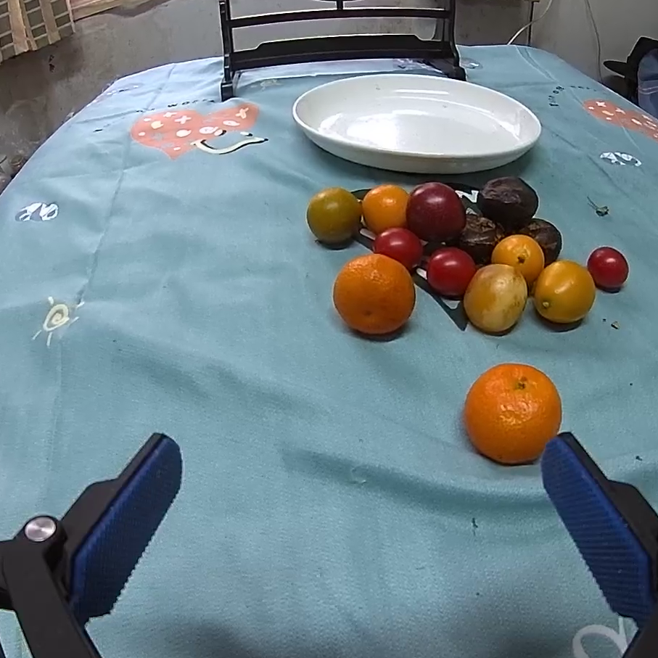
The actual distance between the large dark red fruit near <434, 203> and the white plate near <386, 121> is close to 9.1 in.
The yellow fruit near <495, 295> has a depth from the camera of 9.2 in.
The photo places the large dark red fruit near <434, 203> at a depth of 10.8 in.
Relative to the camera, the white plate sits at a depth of 18.0 in.
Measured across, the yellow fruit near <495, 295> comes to 1.3 in.
